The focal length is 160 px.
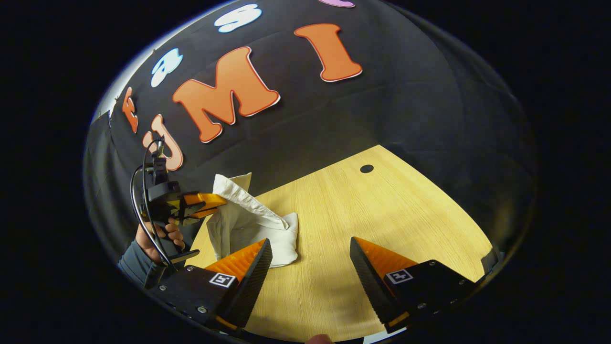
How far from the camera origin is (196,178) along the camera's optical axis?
57.7 centimetres

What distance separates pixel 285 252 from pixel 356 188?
0.310 m

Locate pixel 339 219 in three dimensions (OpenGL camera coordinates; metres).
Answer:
(0.089, -0.135, -0.396)

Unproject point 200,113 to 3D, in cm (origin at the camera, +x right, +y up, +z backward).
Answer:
(-37.9, 25.2, -39.7)

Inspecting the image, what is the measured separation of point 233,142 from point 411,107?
2.428ft

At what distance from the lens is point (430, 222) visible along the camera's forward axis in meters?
0.251

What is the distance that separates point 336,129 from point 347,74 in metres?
0.251

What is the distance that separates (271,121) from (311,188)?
320mm

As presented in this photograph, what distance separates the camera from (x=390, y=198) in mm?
375

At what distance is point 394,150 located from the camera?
649mm

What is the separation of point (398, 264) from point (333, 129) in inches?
21.64

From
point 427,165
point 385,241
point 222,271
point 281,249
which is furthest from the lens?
point 427,165

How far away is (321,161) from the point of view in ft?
2.118

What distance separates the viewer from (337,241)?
0.337 meters

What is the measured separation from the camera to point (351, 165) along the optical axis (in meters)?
0.609

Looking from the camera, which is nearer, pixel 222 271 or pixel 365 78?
pixel 222 271

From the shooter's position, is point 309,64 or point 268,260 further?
point 309,64

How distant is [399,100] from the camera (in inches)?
18.88

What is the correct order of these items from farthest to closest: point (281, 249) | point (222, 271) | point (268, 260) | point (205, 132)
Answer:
point (205, 132)
point (281, 249)
point (268, 260)
point (222, 271)

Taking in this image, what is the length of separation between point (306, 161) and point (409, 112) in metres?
0.524

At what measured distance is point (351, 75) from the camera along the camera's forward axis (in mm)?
407

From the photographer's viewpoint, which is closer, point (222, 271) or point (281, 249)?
point (222, 271)

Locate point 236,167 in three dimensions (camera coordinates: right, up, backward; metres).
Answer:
(-0.293, 0.039, -0.584)
